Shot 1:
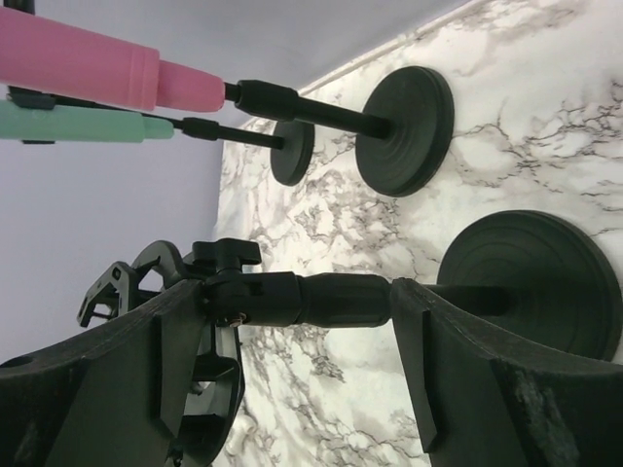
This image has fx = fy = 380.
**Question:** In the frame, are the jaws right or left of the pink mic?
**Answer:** right

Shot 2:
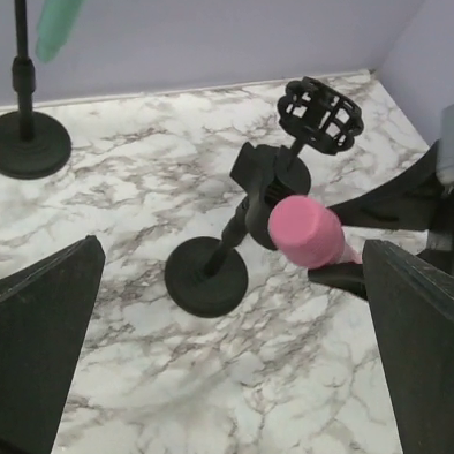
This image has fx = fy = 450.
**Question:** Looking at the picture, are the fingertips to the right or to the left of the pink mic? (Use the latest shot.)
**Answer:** left

